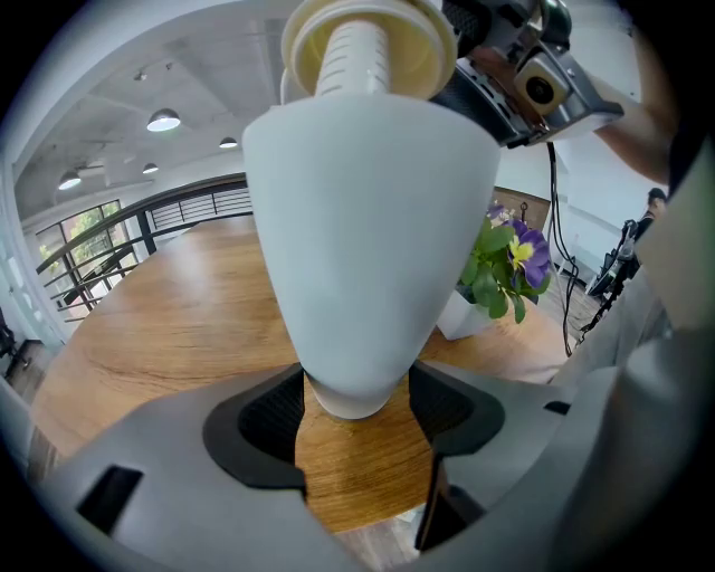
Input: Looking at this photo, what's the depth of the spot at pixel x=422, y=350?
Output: Around 176 millimeters.
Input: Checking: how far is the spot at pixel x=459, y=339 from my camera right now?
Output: About 187 millimeters.
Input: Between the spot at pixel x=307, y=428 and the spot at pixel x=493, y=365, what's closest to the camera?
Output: The spot at pixel x=307, y=428, by the look of it.
